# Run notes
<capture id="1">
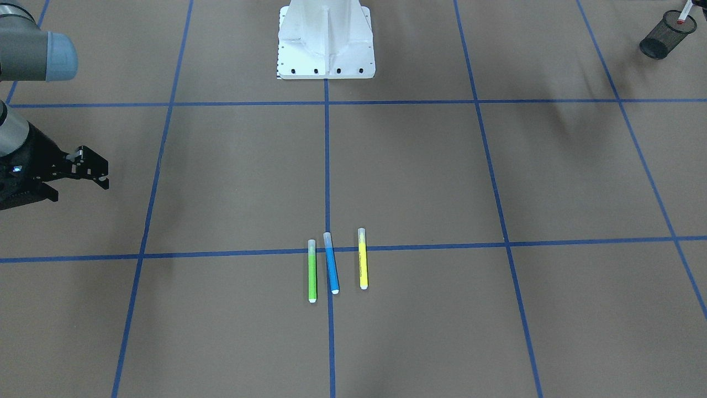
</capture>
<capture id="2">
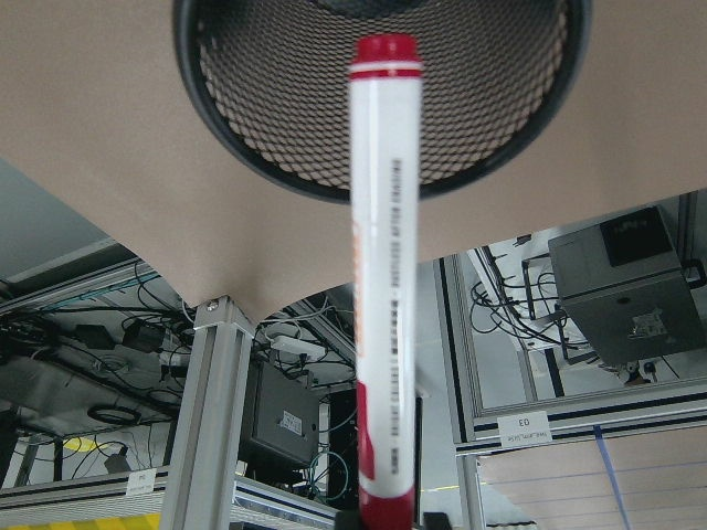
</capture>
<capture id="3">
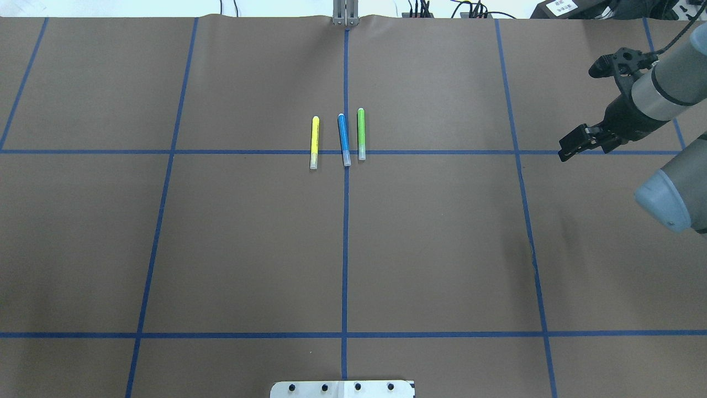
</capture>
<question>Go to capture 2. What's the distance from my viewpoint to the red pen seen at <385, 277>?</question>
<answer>Depth: 10.8 centimetres.</answer>
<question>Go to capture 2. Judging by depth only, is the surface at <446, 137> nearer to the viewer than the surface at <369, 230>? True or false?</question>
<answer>False.</answer>
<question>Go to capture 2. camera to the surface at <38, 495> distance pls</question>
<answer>The depth is 129.9 centimetres.</answer>
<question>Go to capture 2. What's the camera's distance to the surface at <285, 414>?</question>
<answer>201.1 centimetres from the camera.</answer>
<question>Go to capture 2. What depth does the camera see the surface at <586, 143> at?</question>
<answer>The surface at <586, 143> sits about 27.1 centimetres away.</answer>
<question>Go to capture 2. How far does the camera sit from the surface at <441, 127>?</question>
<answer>Around 16.0 centimetres.</answer>
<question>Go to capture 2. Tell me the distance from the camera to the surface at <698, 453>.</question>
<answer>I'd say 86.5 centimetres.</answer>
